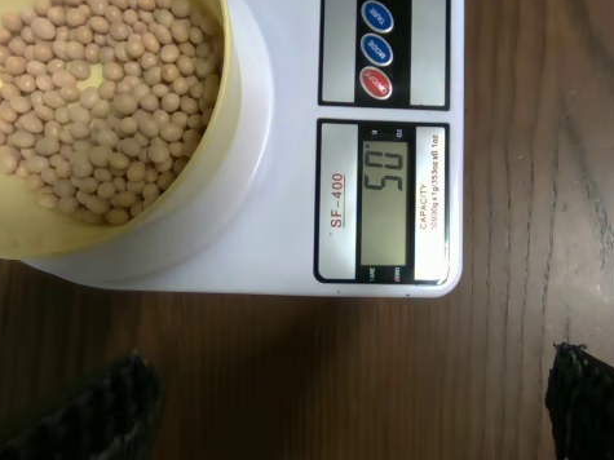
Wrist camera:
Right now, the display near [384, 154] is 105 mm from the gripper tips.
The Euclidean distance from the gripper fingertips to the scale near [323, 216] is 89 mm.
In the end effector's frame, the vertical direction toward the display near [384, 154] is up.
